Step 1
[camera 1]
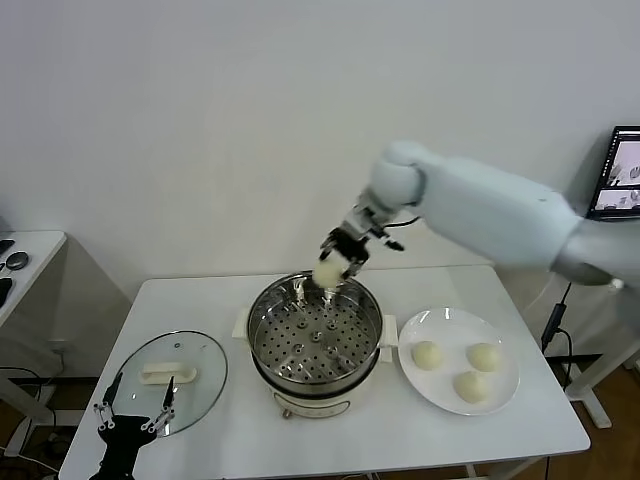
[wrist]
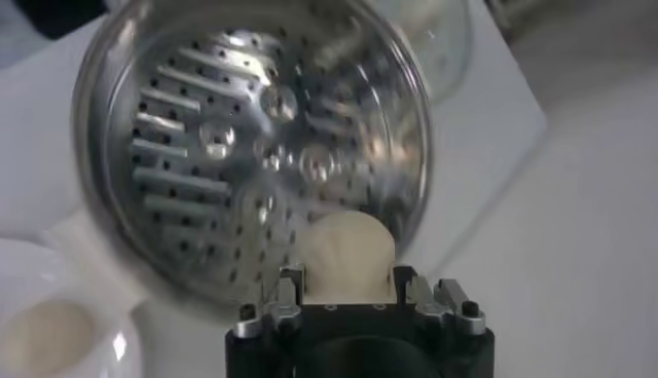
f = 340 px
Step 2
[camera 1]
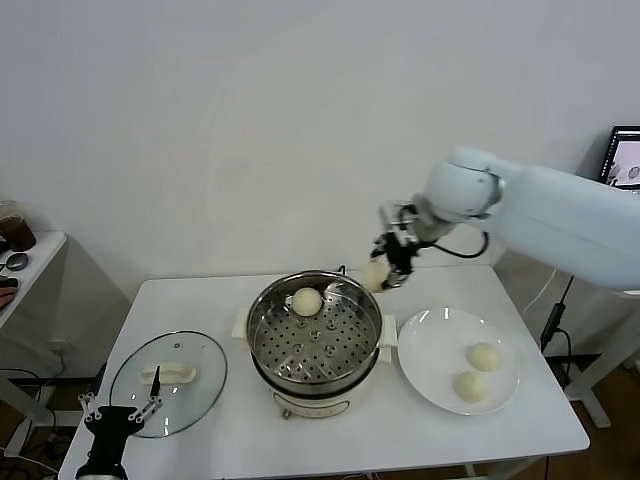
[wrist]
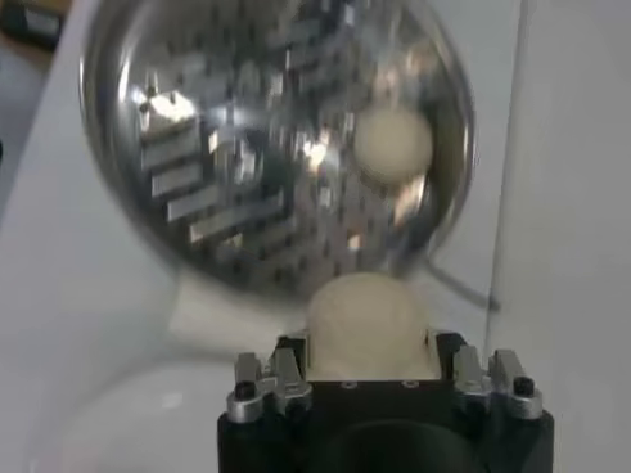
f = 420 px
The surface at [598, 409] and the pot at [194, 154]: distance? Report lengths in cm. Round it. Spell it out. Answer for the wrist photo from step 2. forty-six centimetres
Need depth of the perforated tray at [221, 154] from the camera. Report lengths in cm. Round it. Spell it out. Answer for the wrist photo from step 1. thirty-three centimetres
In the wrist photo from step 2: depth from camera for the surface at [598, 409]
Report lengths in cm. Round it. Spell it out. forty centimetres
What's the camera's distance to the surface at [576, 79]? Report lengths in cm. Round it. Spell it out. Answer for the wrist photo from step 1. eighty-six centimetres
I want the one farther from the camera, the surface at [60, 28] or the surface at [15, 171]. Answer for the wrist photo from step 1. the surface at [60, 28]
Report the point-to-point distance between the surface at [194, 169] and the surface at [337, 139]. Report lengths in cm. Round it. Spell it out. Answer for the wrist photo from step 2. thirteen centimetres
